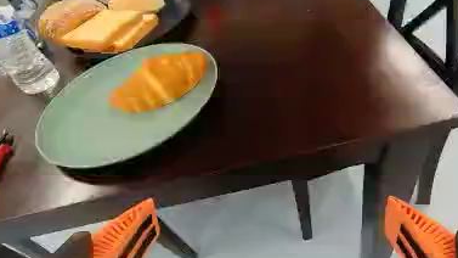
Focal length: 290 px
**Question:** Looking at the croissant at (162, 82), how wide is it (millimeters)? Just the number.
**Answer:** 59

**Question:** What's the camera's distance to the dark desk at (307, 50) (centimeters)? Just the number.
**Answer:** 41.6

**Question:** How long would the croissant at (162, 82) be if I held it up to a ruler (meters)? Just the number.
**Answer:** 0.135

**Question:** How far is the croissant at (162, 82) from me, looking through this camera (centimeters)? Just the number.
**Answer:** 36.5

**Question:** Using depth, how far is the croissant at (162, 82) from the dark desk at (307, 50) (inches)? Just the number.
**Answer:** 8.0

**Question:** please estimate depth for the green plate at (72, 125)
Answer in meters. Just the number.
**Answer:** 0.380

